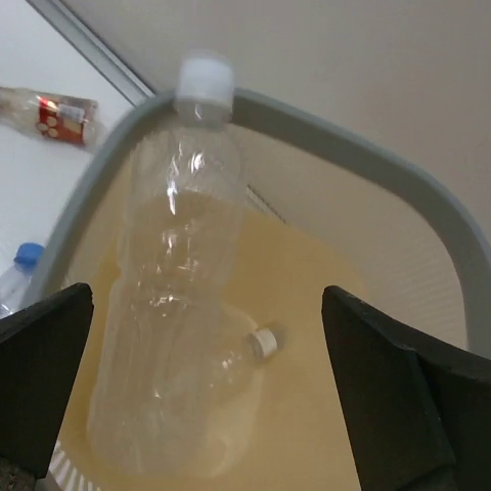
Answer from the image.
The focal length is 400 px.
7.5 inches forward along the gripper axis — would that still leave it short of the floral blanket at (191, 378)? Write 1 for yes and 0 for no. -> not found
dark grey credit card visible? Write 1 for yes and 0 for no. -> 0
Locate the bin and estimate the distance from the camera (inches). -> (457, 247), 10.6 inches
